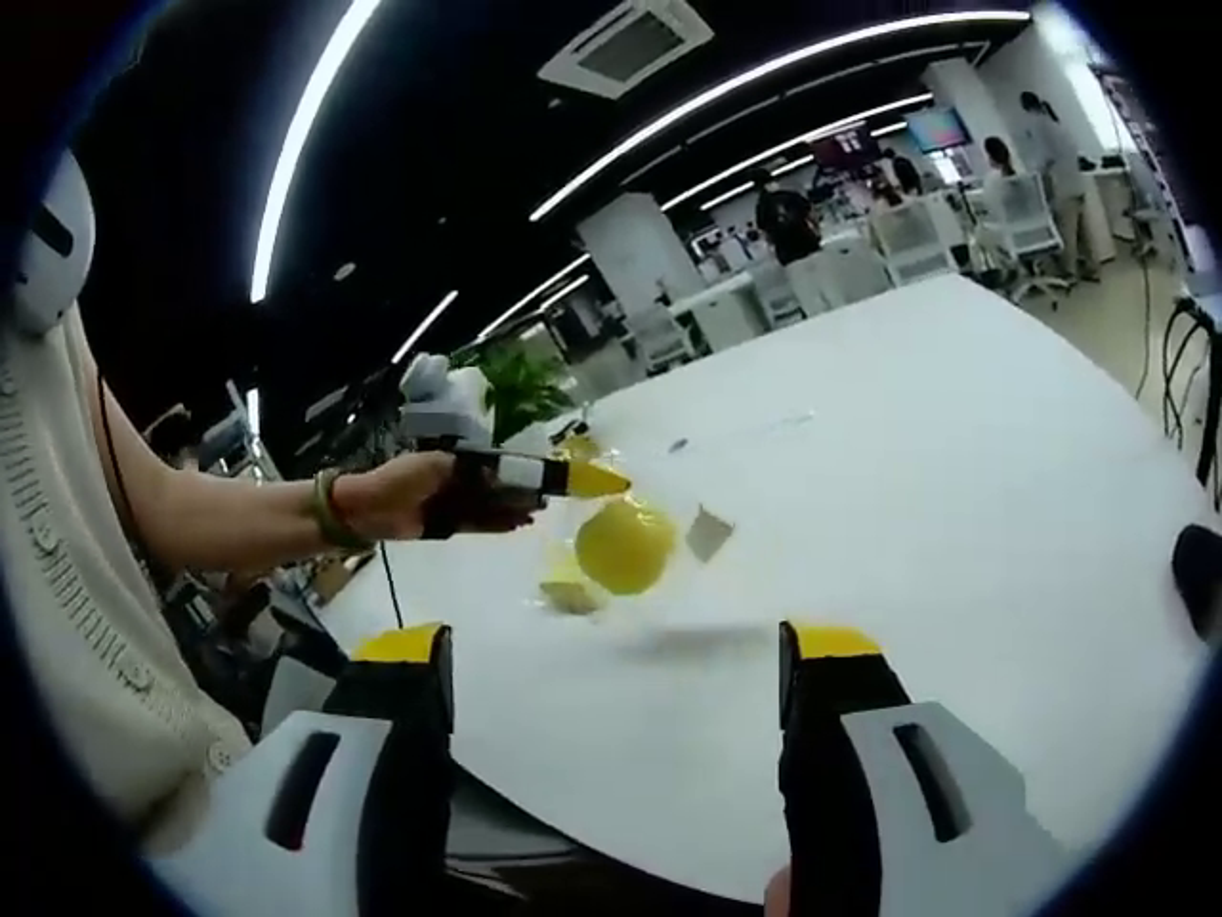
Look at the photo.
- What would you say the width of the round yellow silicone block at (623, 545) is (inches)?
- About 2.9 in
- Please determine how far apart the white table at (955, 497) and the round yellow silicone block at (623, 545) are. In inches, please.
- About 12.1 in
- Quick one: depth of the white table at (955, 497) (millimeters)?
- About 267 mm
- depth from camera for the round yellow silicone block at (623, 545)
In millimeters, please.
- About 307 mm
